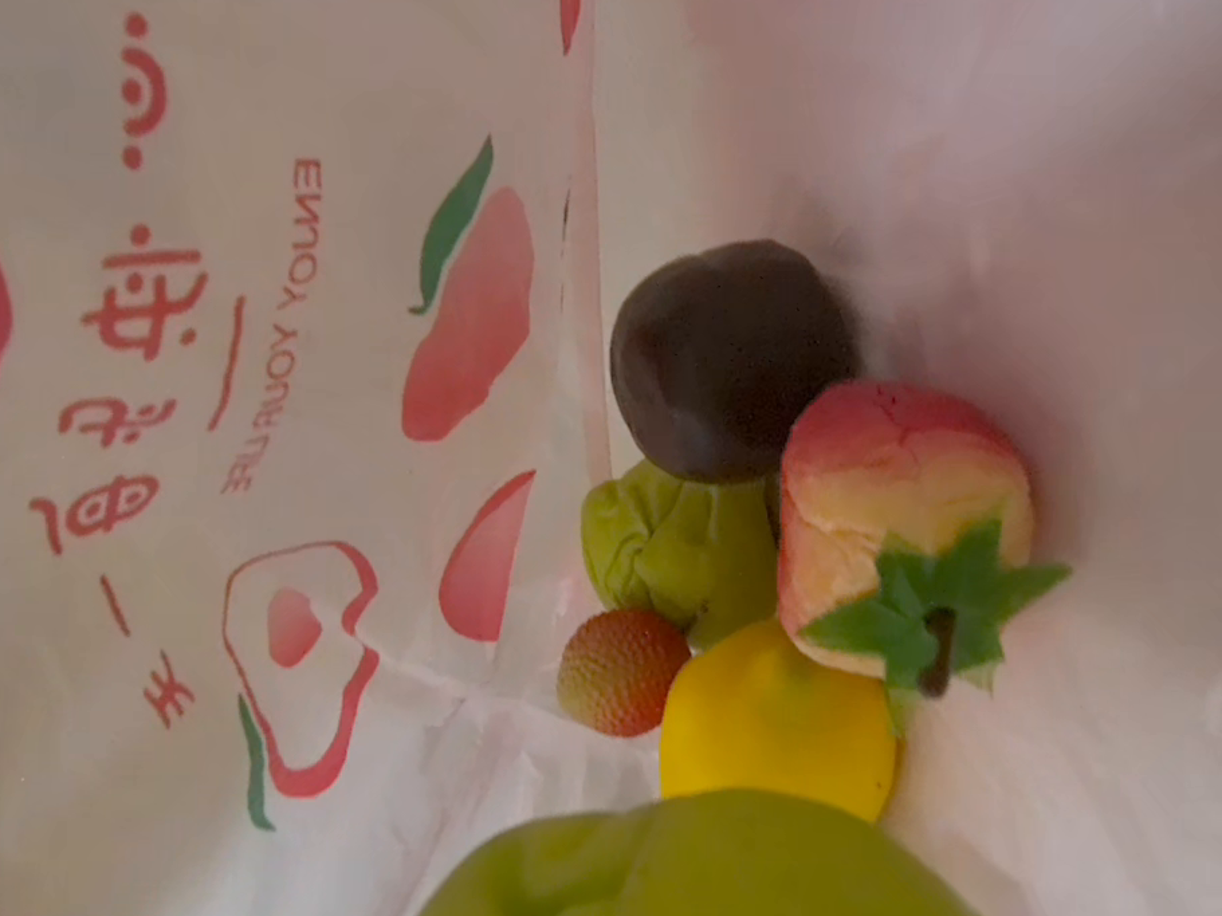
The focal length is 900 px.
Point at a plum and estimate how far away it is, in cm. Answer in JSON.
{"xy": [735, 338], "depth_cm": 21.4}
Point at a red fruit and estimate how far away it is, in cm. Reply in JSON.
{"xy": [629, 651], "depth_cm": 26.3}
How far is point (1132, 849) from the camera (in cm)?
15.9
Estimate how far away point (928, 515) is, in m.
0.15
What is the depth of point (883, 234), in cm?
20.4
